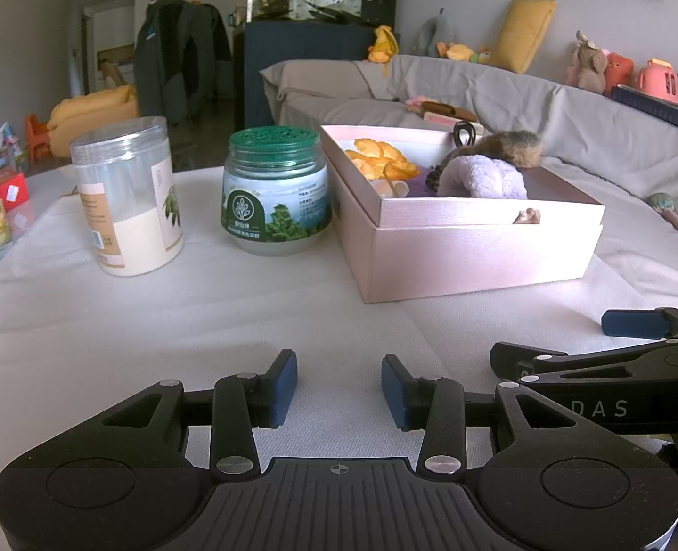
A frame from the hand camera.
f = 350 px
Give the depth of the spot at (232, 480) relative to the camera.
~54 millimeters
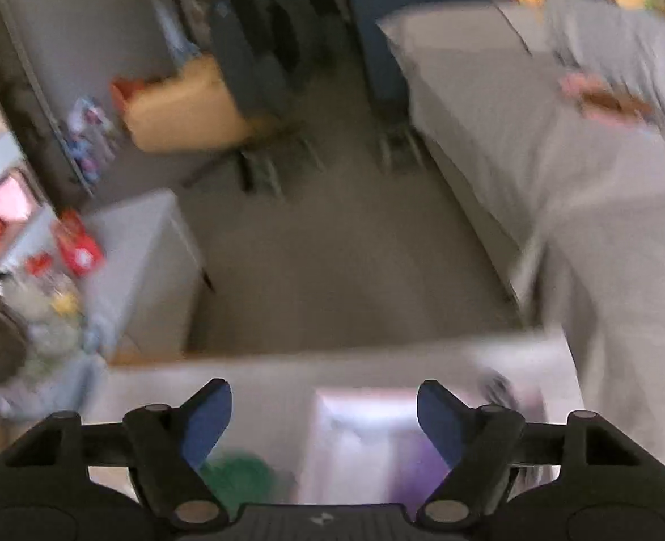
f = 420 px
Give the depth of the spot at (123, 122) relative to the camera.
~3457 millimeters
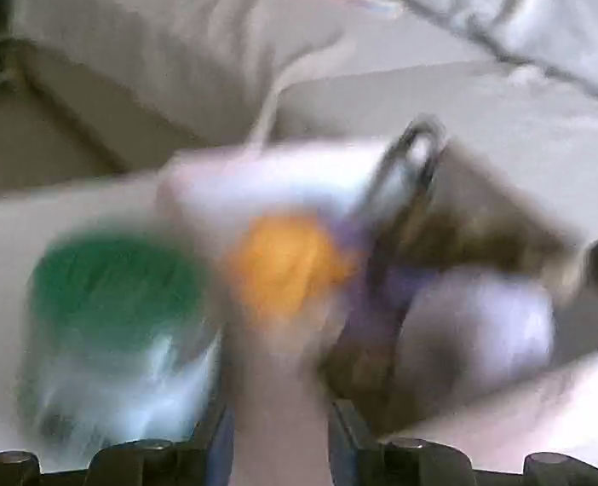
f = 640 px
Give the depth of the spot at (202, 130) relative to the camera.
~1004 millimeters
